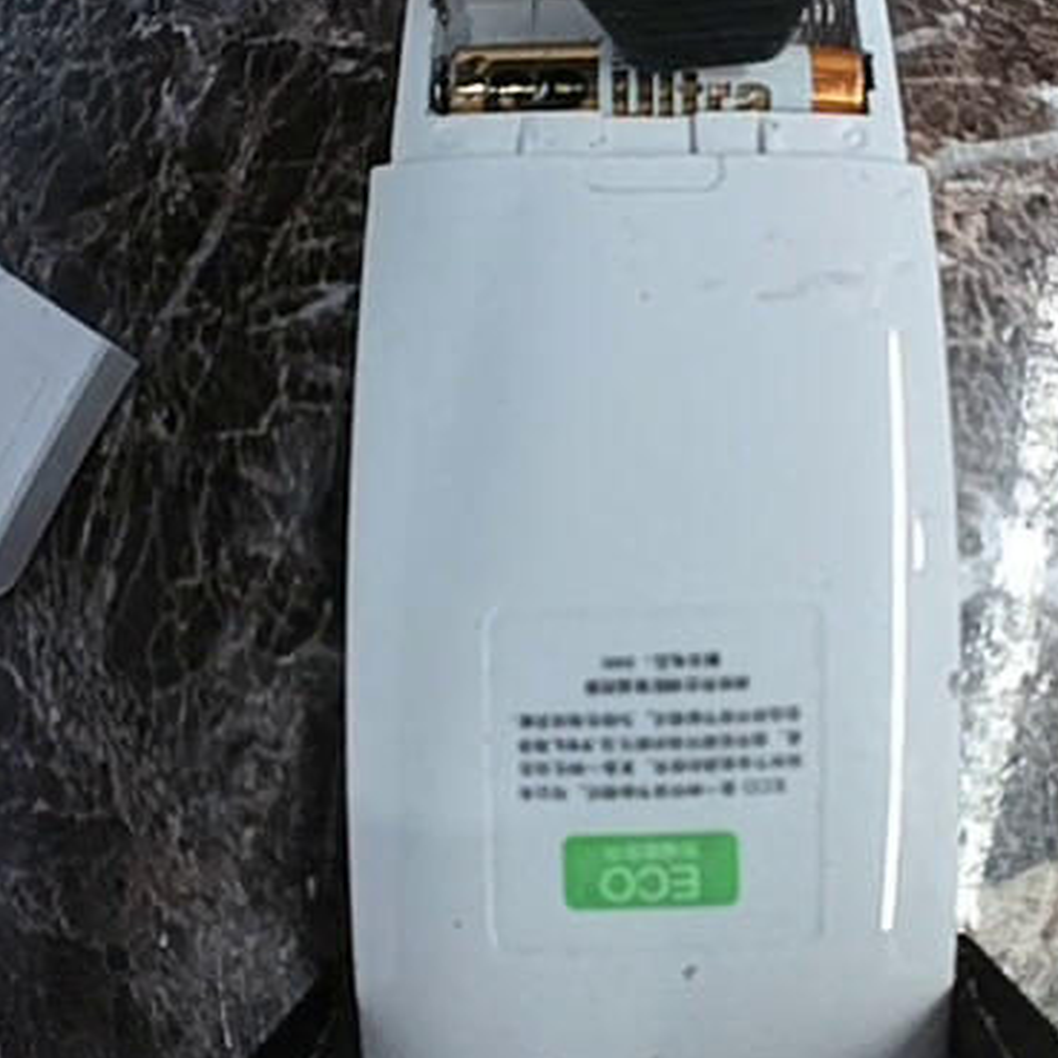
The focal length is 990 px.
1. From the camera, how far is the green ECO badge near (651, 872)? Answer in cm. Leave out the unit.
8
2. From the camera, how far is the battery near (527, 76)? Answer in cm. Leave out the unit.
9
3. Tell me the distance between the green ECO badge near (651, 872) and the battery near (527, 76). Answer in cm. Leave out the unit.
8
